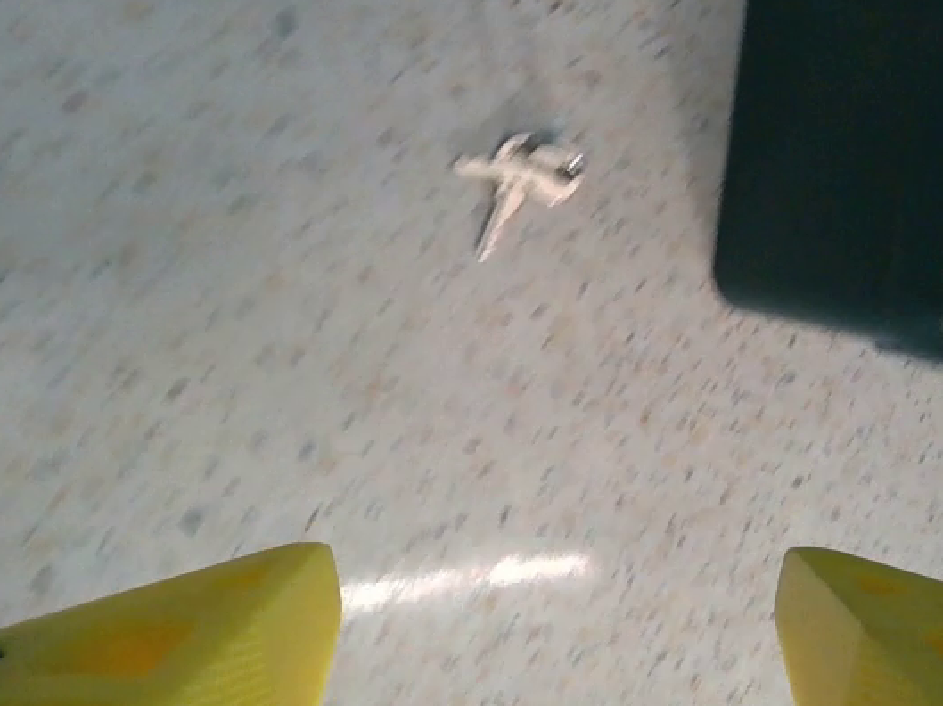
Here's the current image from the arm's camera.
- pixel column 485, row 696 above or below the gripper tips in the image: Below.
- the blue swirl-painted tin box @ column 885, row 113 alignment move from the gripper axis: Right 6.9 centimeters, up 4.6 centimeters.
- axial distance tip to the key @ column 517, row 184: 9.6 centimeters.
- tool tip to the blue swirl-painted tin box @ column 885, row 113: 11.9 centimeters.
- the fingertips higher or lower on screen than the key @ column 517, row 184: Lower.
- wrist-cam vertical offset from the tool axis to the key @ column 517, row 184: Up 2.7 centimeters.
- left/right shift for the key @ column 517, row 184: Left 1.0 centimeters.
